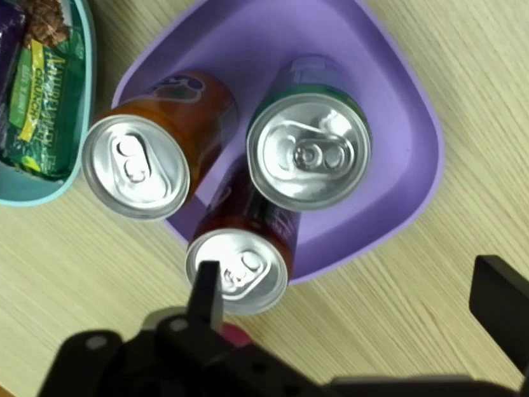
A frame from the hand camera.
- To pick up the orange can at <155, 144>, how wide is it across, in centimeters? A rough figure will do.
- 5 cm
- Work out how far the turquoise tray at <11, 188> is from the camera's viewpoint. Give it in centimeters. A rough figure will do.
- 34 cm
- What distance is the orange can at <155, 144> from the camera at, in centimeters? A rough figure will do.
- 21 cm
